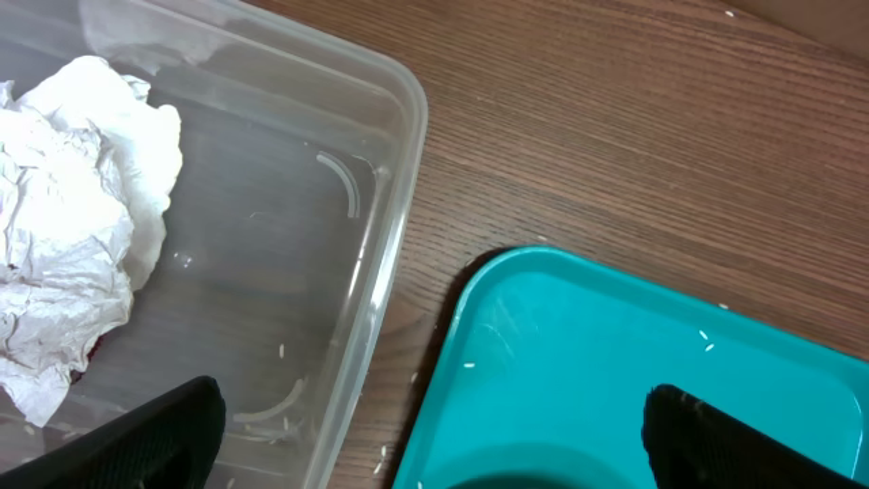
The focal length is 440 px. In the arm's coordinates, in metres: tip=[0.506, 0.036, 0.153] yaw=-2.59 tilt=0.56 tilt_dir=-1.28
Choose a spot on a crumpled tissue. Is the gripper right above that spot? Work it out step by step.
Crumpled tissue: at (75, 204)
Where the gripper would land: (388, 328)
Offset right in the picture ≈ -0.130 m
Offset up in the picture ≈ 0.055 m
Picture right, in the arm's axes = (cos(yaw), sin(yaw)) = (cos(-2.59), sin(-2.59)) = (-0.852, -0.524)
Picture up, in the arm's axes = (-sin(yaw), cos(yaw)) = (0.524, -0.852)
Move = offset right × picture right + offset up × picture up = -0.130 × (-0.852, -0.524) + 0.055 × (0.524, -0.852) = (0.140, 0.021) m
Target = tip + move = (0.506, 0.036) + (0.140, 0.021) = (0.646, 0.057) m
Length of the move = √(0.140² + 0.021²) = 0.142 m
Lined up (within 0.02 m)? 0.142 ≥ 0.02, so no
